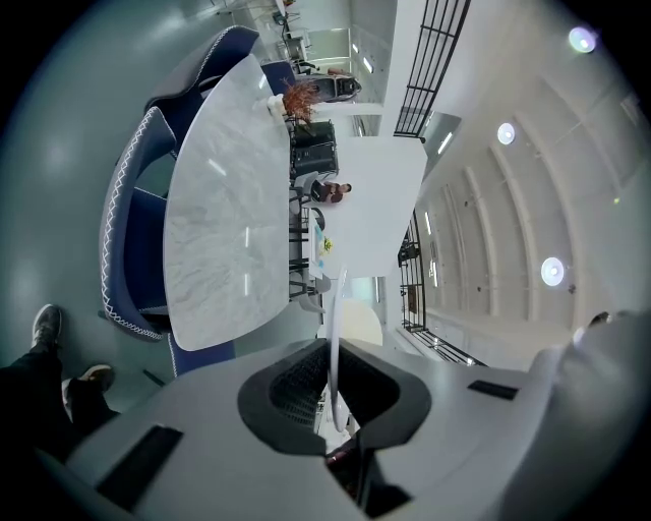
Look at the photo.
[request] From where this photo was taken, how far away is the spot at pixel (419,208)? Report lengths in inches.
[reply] 263.8 inches.
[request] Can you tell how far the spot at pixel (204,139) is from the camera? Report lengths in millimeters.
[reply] 248 millimeters.
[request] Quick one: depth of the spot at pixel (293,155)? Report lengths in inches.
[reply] 112.6 inches.
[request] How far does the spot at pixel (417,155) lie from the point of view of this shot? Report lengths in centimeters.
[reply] 335.9 centimeters.
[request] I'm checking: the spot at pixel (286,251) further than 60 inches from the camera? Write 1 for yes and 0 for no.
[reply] 0
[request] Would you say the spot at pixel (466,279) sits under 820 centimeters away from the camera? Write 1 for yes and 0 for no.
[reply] 1
